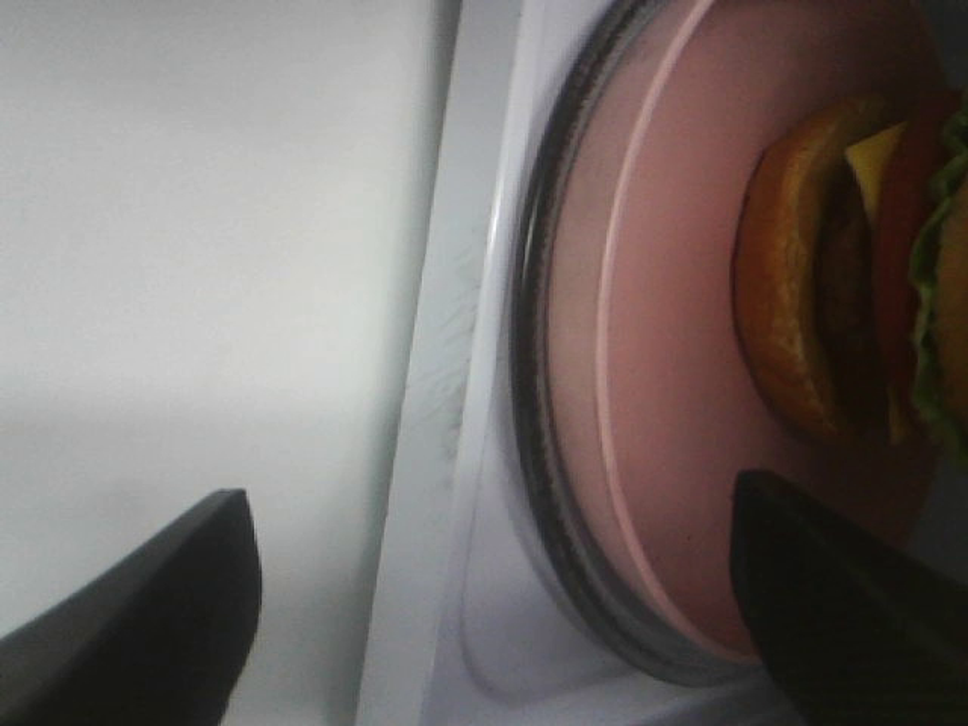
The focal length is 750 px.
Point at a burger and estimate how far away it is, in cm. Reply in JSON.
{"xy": [852, 257], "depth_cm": 20.5}
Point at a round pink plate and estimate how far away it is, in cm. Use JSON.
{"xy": [660, 415], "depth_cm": 22.3}
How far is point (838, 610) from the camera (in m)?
0.092
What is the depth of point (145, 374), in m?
0.185
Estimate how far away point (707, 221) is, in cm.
22.4
